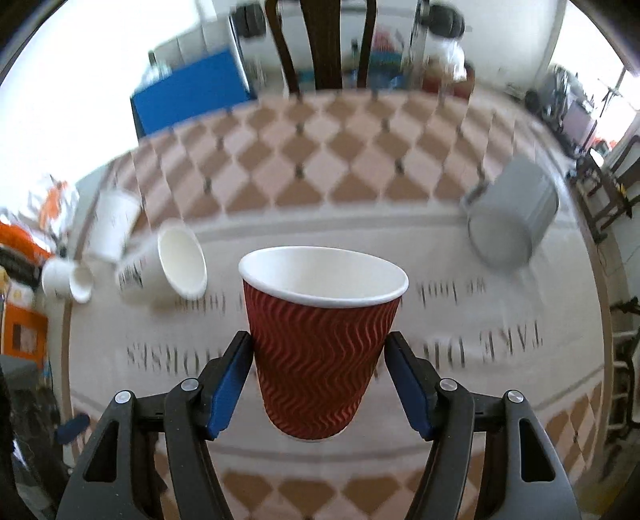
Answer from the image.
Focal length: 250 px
[request] What depth would a depth sensor at the camera report for pixel (220, 295)?
[reply] 24.8 cm
[request] Compute the depth of pixel (155, 188) in camera coordinates.
[reply] 31.4 cm
[request] Guess how far pixel (503, 367) is from the lens.
[reply] 19.6 cm
[request] Determine whether pixel (411, 246) is positioned farther from the camera than pixel (450, 400). Yes or no?
[reply] Yes
[request] Would pixel (491, 390) be farther from the viewpoint than pixel (225, 236)? Yes or no?
[reply] No
[request] Please give distance of pixel (491, 390) from pixel (503, 367).
[reply] 2.9 cm
[request] Give me the direct distance from pixel (155, 188) to pixel (450, 400).
[reply] 43.0 cm
